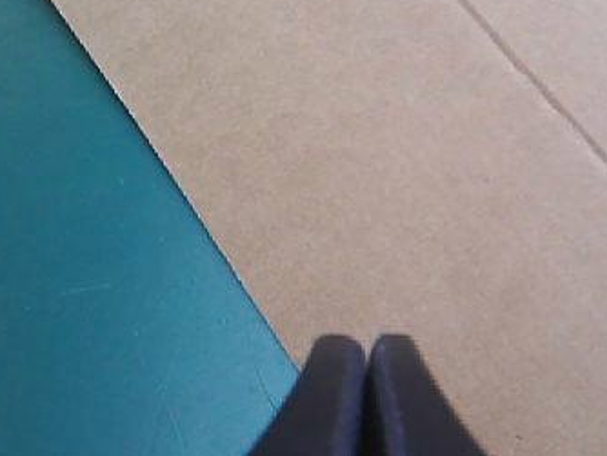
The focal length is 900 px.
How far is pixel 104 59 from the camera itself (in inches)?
11.00

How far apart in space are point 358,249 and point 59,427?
92mm

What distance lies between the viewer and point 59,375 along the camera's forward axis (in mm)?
251

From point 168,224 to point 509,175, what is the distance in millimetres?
100

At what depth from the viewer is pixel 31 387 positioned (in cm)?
25.0

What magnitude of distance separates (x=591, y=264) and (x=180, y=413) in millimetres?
118

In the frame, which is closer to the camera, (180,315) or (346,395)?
(346,395)

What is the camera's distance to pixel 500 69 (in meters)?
0.265

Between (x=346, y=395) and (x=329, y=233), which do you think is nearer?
(x=346, y=395)

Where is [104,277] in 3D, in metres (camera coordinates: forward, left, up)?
(0.260, 0.056, -0.014)

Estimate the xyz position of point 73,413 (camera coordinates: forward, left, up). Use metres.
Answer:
(0.247, 0.060, -0.049)

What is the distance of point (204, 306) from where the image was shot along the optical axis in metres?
0.254

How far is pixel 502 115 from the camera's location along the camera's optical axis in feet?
0.853

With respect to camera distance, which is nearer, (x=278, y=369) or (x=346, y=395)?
(x=346, y=395)

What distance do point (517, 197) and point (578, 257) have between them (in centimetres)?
2.4

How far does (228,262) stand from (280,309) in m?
0.021

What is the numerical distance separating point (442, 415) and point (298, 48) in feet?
0.625

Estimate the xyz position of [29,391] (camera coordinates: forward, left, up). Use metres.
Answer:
(0.250, 0.073, -0.043)

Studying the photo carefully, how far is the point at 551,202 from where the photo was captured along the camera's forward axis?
25.1cm

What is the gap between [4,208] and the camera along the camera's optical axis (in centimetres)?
26.9

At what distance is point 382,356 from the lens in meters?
0.110
